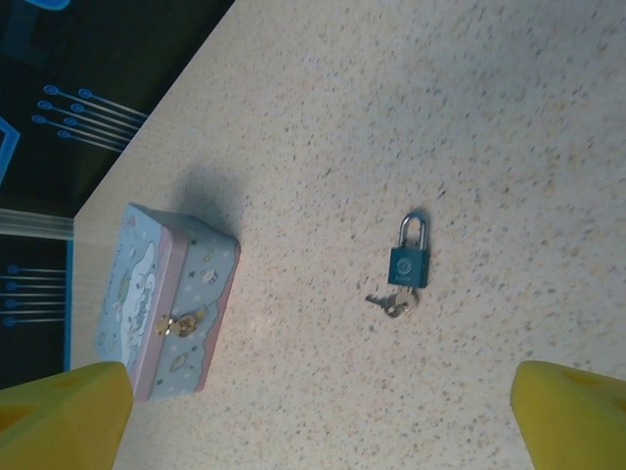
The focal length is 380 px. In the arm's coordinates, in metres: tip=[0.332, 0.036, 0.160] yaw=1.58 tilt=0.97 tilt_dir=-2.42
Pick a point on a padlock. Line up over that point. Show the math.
Padlock: at (408, 257)
Where the gripper would land: (517, 347)
Error right in the image ≈ -0.057 m
Error up in the image ≈ 0.054 m
Image right, in the arm's axes = (cos(yaw), sin(yaw)) = (cos(1.58), sin(1.58)) = (-0.009, 1.000)
Image up, in the arm's axes = (-sin(yaw), cos(yaw)) = (-1.000, -0.009)
Move = error right · image right + error up · image up = -0.057 · (-0.009, 1.000) + 0.054 · (-1.000, -0.009) = (-0.053, -0.057) m
Target = tip + move = (0.332, 0.036) + (-0.053, -0.057) = (0.279, -0.021) m
Distance to move = √((-0.053)² + (-0.057)²) = 0.078 m
Lined up to begin with (within 0.02 m)? 0.078 ≥ 0.02, so no
